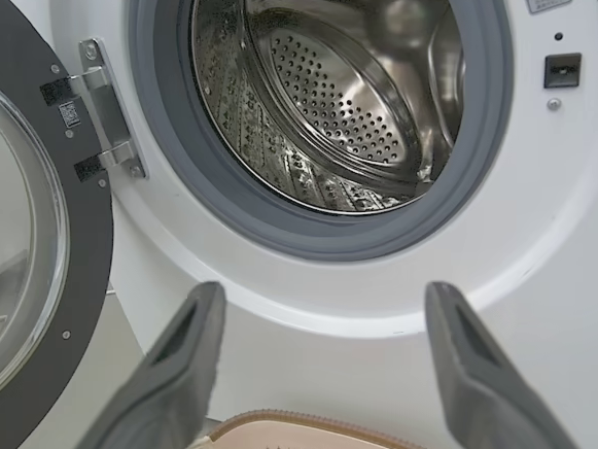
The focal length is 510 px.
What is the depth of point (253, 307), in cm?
57.5
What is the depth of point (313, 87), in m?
0.81
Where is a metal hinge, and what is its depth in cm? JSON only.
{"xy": [93, 84], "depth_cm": 49.4}
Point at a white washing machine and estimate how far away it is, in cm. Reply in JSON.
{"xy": [325, 105], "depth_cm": 81.7}
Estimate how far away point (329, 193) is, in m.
0.80
